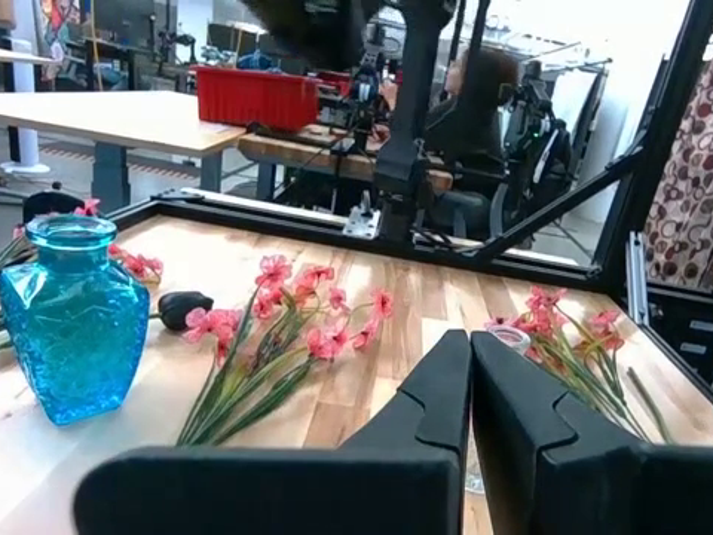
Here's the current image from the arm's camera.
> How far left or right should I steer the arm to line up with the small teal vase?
left: 9.0 inches
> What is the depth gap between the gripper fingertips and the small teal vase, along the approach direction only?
6.8 inches
